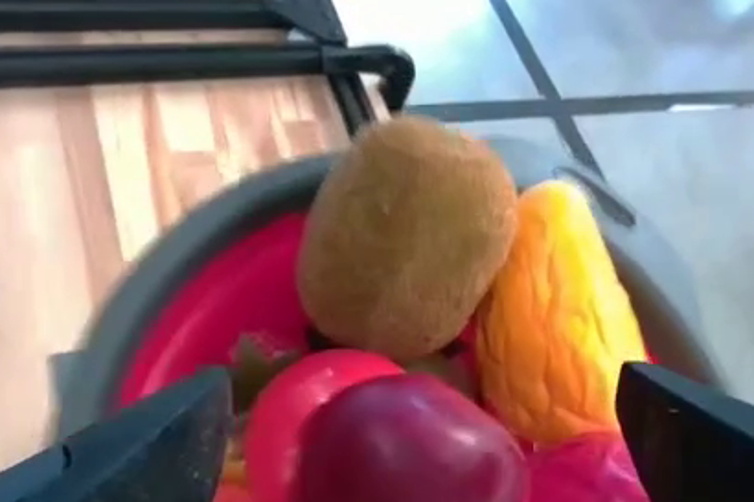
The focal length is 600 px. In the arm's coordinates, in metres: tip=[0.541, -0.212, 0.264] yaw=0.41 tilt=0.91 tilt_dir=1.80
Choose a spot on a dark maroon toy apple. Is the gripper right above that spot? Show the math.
Dark maroon toy apple: pixel (412, 475)
Going straight down, the gripper lands at: (429, 409)
Gap right in the image ≈ -0.003 m
Gap up in the image ≈ -0.013 m
Image right, in the arm's axes = (cos(yaw), sin(yaw)) = (cos(0.41), sin(0.41)) = (0.917, 0.399)
Image up, in the arm's axes = (-sin(yaw), cos(yaw)) = (-0.399, 0.917)
Move = gap right × image right + gap up × image up = -0.003 × (0.917, 0.399) + (-0.013) × (-0.399, 0.917) = (0.002, -0.013) m
Goal = tip + move = (0.541, -0.212) + (0.002, -0.013) = (0.543, -0.225) m
Length of the move = √(0.002² + (-0.013)²) = 0.013 m
Lined up (within 0.02 m)? 0.013 < 0.02, so yes
